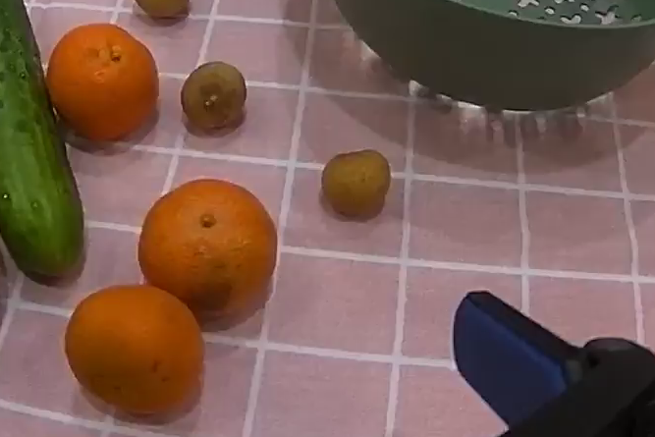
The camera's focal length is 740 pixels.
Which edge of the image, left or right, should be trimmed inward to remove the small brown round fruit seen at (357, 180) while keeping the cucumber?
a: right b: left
a
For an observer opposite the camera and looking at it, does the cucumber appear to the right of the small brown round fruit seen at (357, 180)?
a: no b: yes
b
